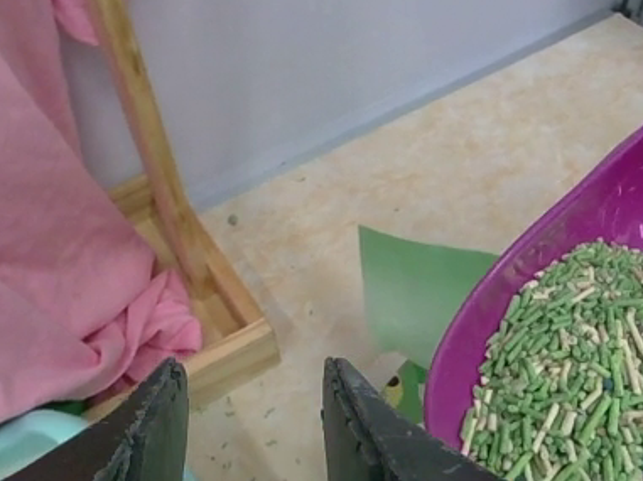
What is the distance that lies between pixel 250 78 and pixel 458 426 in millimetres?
559

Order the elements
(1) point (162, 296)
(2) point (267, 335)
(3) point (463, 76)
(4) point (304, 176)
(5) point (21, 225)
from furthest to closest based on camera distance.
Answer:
(3) point (463, 76) → (4) point (304, 176) → (1) point (162, 296) → (2) point (267, 335) → (5) point (21, 225)

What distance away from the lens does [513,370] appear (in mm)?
149

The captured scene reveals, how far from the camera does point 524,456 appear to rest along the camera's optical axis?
0.138 m

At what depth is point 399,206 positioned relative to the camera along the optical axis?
0.669 metres

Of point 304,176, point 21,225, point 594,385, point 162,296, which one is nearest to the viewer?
point 594,385

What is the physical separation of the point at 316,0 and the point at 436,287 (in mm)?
399

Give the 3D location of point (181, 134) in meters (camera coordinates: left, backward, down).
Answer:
(0.140, -0.653, -0.105)

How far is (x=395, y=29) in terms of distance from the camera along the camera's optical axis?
2.349 ft

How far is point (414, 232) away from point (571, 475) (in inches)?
20.36

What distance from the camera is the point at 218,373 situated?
52.2 cm

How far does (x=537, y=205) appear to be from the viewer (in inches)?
25.92

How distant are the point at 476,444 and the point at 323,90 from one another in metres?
0.608

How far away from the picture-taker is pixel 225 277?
1.844 ft

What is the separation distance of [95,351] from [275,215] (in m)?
0.262

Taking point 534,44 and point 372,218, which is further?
point 534,44

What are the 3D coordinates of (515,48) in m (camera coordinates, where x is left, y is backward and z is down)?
(-0.227, -0.827, -0.227)

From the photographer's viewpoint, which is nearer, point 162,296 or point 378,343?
point 378,343

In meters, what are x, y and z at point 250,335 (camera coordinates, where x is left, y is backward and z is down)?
(0.057, -0.521, 0.076)

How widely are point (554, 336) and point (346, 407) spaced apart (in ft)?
0.200

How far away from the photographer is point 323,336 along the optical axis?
0.577 metres

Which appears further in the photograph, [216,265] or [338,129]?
[338,129]

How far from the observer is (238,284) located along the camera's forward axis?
0.556 metres
